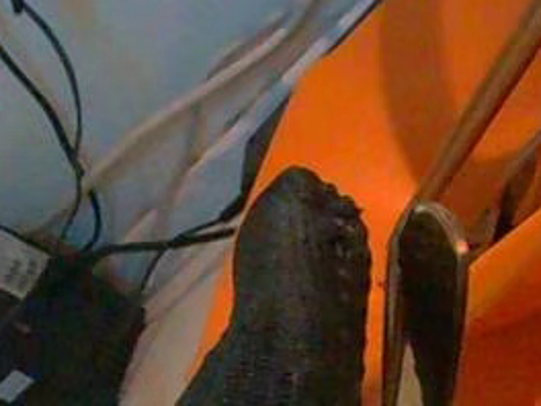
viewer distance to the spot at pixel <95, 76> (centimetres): 46.6
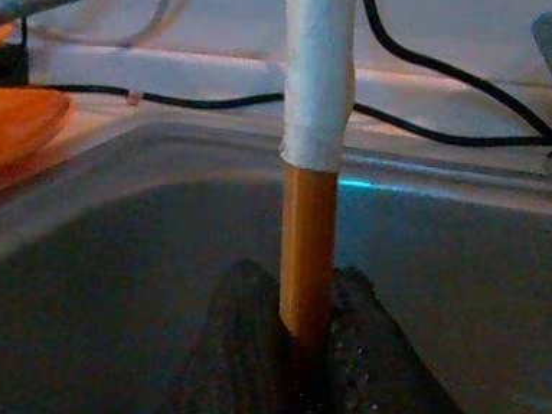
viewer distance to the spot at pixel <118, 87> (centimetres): 42.2
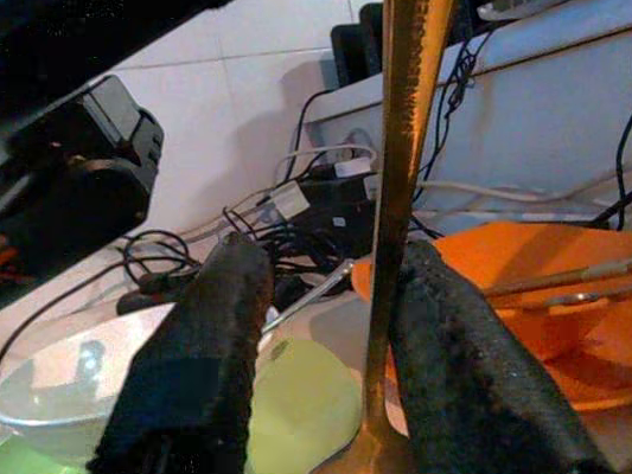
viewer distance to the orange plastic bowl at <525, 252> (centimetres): 37.3
